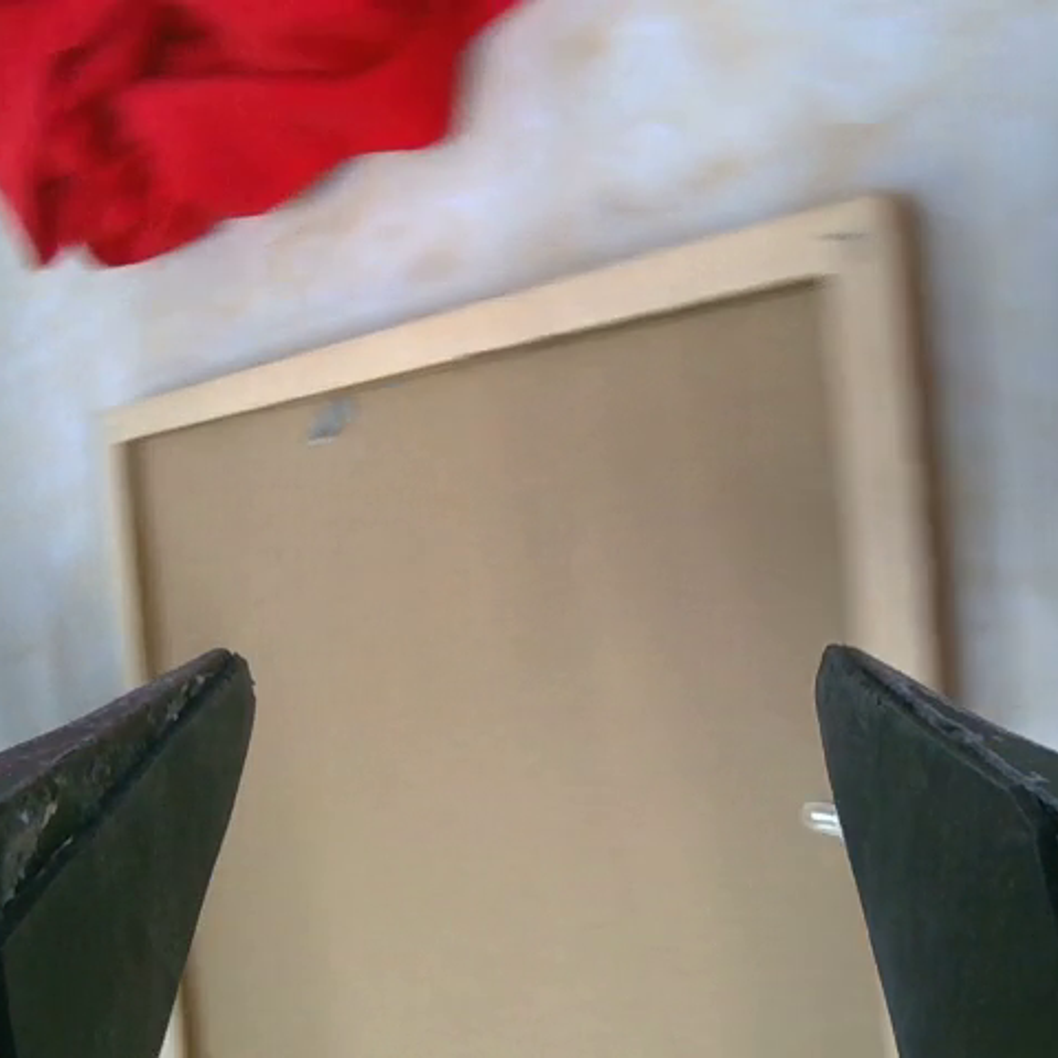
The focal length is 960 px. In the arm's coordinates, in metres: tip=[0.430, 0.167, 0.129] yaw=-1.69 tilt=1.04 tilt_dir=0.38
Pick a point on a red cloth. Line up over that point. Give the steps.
Red cloth: at (157, 111)
Going straight down, the gripper lands at: (812, 617)
Gap right in the image ≈ -0.201 m
Gap up in the image ≈ 0.158 m
Image right, in the arm's axes = (cos(yaw), sin(yaw)) = (cos(-1.69), sin(-1.69)) = (-0.119, -0.993)
Image up, in the arm's axes = (-sin(yaw), cos(yaw)) = (0.993, -0.119)
Move = gap right · image right + gap up · image up = -0.201 · (-0.119, -0.993) + 0.158 · (0.993, -0.119) = (0.181, 0.181) m
Target = tip + move = (0.430, 0.167) + (0.181, 0.181) = (0.611, 0.348) m
Distance to move = √(0.181² + 0.181²) = 0.256 m
Lined up already (within 0.02 m)? 0.256 ≥ 0.02, so no
